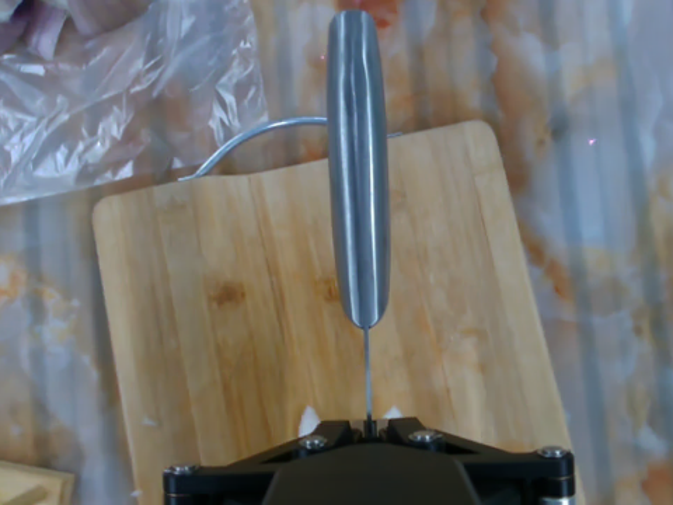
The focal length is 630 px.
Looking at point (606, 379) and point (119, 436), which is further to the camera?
point (119, 436)

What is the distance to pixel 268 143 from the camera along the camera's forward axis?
384mm

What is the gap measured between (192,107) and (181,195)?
57mm

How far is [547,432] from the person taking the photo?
336 millimetres

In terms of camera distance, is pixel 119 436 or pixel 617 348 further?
pixel 119 436

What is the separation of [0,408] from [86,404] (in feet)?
0.17

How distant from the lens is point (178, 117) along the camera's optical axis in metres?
0.39

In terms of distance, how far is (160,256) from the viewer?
36.9 cm

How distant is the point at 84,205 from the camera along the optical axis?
393mm

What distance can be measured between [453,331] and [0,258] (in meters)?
0.27

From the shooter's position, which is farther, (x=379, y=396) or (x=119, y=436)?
(x=119, y=436)

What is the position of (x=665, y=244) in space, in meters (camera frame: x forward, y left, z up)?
(0.356, -0.189, 0.004)

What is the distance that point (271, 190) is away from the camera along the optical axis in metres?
0.37

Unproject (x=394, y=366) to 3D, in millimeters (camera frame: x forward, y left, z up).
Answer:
(348, -32, -63)

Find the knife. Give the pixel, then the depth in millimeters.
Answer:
(358, 167), 165 millimeters

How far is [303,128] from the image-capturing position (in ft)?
1.26

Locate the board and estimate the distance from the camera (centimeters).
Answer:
(230, 309), 36.1 centimeters

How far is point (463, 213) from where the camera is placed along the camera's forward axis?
0.35 m

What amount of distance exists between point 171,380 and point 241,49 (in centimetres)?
20.0
